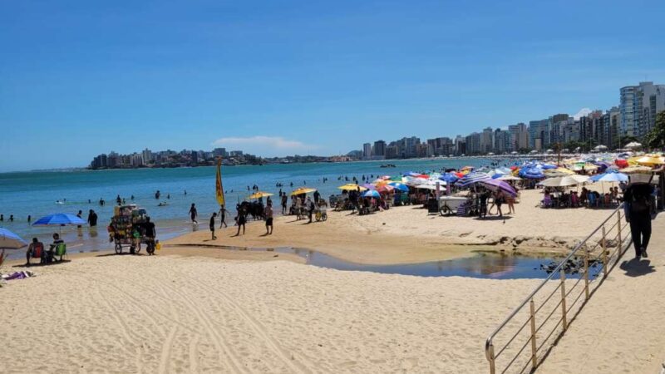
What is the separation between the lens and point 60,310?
33.8 feet

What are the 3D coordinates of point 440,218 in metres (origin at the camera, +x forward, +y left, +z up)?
(22.83, -4.85, -1.44)

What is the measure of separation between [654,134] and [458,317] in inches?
2421

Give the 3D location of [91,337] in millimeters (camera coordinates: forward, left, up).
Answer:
(8555, 4067, -2536)

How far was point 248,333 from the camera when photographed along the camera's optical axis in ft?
27.8

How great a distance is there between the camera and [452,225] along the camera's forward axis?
20.6 meters

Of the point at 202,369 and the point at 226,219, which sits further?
the point at 226,219

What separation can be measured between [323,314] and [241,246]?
36.4 feet

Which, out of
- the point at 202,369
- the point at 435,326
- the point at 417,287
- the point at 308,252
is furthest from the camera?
the point at 308,252

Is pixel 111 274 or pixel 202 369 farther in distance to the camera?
pixel 111 274

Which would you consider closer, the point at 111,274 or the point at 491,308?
the point at 491,308

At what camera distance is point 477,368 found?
651 cm

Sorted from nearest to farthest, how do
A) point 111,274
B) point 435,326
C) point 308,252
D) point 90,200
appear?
point 435,326 → point 111,274 → point 308,252 → point 90,200

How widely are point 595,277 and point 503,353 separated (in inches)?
183

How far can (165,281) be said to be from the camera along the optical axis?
12867 mm

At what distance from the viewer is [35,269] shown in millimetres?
15898

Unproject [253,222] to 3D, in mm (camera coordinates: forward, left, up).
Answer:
(28172, 4372, -1966)

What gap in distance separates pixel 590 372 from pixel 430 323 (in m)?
3.06

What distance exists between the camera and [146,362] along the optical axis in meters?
7.37

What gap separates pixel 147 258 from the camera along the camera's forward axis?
1745 cm

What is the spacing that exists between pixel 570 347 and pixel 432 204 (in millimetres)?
18724

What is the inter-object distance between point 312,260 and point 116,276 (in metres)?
5.85

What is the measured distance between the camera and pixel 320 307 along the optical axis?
988 centimetres
